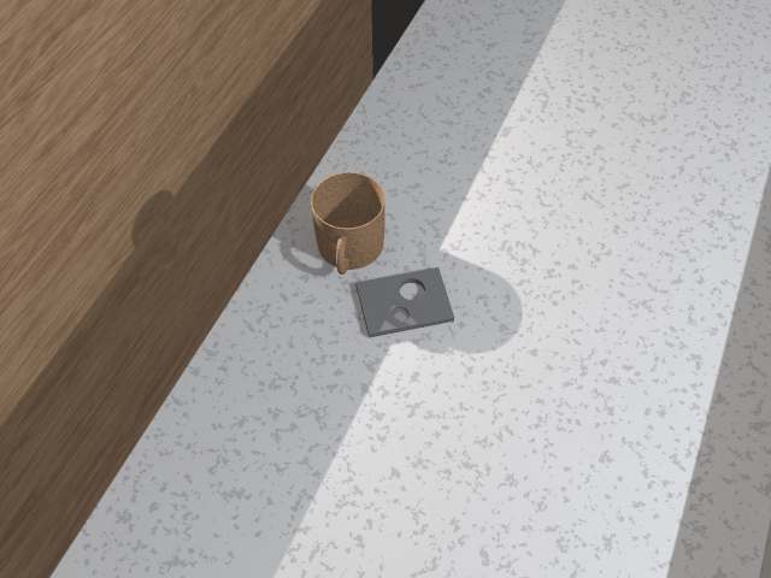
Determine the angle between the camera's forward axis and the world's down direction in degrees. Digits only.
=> 34
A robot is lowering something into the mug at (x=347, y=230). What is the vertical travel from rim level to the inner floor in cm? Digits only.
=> 8
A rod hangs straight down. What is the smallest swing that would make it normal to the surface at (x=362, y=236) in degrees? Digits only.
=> 89
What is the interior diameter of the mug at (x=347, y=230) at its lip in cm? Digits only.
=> 9
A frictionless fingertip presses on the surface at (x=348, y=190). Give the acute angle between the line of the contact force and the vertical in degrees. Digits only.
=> 89
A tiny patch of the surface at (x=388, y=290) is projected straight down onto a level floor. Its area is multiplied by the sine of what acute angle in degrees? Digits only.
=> 90
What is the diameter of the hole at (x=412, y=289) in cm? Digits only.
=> 3
